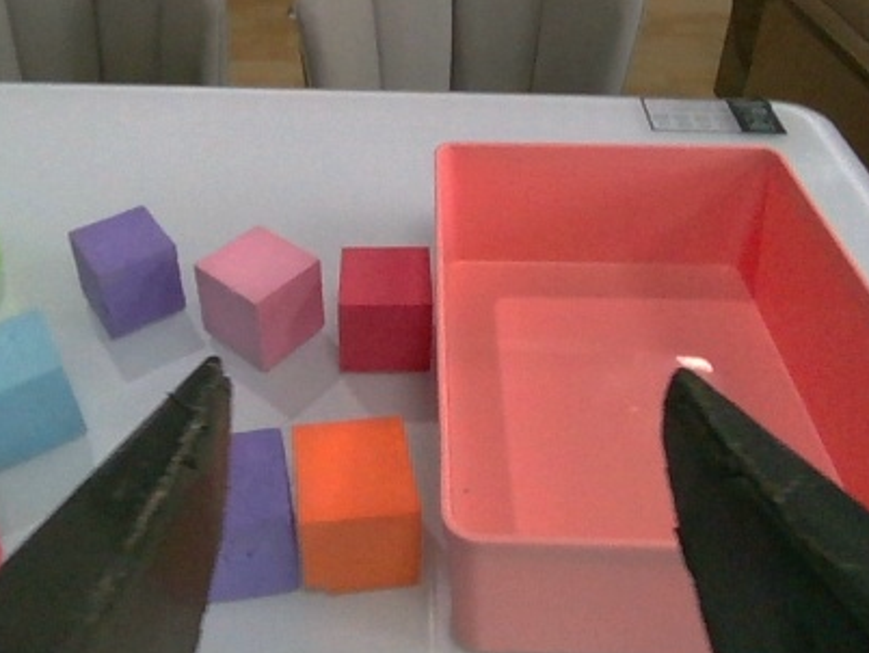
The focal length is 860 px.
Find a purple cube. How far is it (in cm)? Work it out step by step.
Location: (126, 256)
Endpoints: (110, 216), (148, 322)
Span in the image = sqrt((148 - 110)^2 + (322 - 216)^2) = 113 px
True span: about 8.1 cm
Depth = focal length * true span / span in the image = 860 * 8.1 / 113 = 61.6 cm
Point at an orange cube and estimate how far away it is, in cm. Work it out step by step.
Location: (353, 465)
Endpoints: (350, 420), (364, 588)
Span in the image = sqrt((364 - 350)^2 + (588 - 420)^2) = 169 px
True span: about 8.5 cm
Depth = focal length * true span / span in the image = 860 * 8.5 / 169 = 43.3 cm
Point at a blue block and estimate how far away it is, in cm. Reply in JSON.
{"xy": [20, 405], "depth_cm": 50.1}
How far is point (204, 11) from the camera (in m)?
1.167
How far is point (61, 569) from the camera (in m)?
0.067
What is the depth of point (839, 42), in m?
1.366
